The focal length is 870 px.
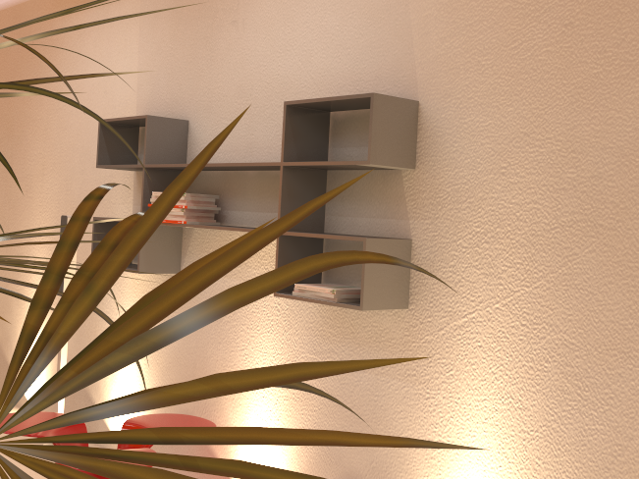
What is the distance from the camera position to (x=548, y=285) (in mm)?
2929

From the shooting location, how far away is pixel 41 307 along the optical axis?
1.12m

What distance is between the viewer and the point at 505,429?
304 centimetres

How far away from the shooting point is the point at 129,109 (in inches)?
191

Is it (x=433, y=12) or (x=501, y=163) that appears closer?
(x=501, y=163)

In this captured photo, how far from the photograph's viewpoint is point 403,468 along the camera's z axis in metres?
3.35

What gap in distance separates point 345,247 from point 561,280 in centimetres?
98

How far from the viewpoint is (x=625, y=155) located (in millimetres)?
2744

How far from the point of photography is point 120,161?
15.4 ft

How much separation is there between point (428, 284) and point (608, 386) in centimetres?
75

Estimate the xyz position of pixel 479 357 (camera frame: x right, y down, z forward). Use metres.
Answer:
(0.55, 0.41, 3.12)

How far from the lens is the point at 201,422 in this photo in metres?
3.86

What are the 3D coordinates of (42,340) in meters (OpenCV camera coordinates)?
(-0.35, 0.13, 1.08)

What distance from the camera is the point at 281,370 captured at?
108cm

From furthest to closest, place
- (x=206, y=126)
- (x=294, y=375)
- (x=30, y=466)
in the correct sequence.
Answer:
(x=206, y=126)
(x=294, y=375)
(x=30, y=466)

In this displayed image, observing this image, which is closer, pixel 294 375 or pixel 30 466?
pixel 30 466

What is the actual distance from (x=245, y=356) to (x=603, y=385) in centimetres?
175

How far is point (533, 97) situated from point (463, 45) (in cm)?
36

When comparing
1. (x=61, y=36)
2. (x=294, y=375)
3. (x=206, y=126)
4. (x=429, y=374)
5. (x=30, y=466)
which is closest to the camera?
(x=30, y=466)

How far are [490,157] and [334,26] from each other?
0.99 meters

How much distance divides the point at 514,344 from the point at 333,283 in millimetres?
882

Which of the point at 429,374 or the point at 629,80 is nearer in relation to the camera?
the point at 629,80

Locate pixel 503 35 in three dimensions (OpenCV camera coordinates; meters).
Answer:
(0.64, -0.71, 3.06)
